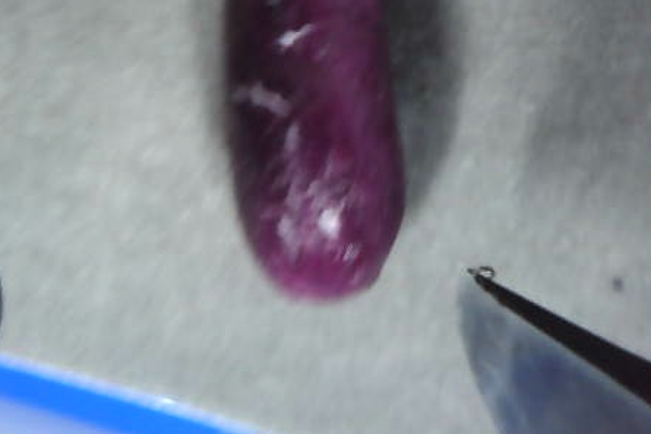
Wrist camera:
horizontal and vertical gripper correction for the dark purple eggplant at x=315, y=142 = right: 17 mm; up: 26 mm
